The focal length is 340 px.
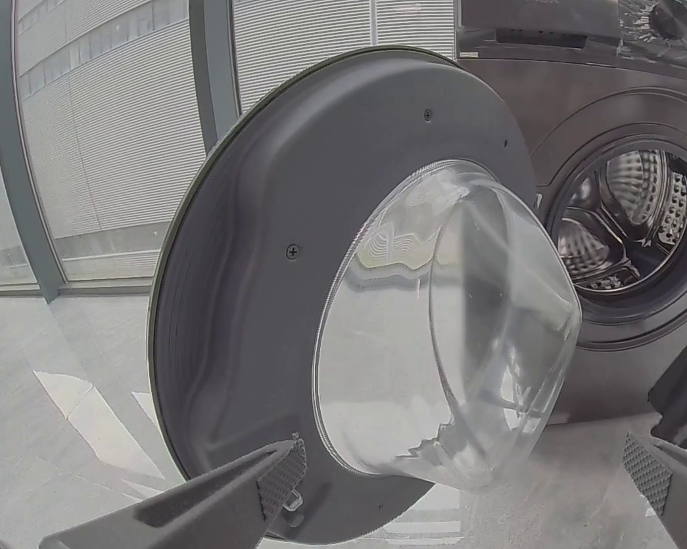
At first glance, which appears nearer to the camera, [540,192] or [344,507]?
[344,507]

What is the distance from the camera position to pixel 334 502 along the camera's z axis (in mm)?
245

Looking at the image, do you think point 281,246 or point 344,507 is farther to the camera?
point 344,507

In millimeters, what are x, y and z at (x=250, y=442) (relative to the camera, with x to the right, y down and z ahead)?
(-56, 93, 187)

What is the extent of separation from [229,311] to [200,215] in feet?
0.15

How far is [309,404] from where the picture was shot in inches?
8.30

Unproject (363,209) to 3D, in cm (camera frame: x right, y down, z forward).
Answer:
(1.1, -3.8, 20.4)

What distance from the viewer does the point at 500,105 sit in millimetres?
273

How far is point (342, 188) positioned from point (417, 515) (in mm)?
628

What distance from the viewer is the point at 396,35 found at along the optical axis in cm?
101.2

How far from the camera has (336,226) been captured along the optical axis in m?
0.19

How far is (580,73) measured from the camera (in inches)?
12.89

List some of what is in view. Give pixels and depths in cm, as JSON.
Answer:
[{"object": "door", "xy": [261, 295], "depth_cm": 17.4}]

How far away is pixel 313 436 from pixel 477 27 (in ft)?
1.51

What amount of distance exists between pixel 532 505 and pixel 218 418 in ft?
2.06

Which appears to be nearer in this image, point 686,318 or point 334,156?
point 334,156

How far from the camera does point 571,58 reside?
32.2 cm

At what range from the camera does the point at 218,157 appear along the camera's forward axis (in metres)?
0.17
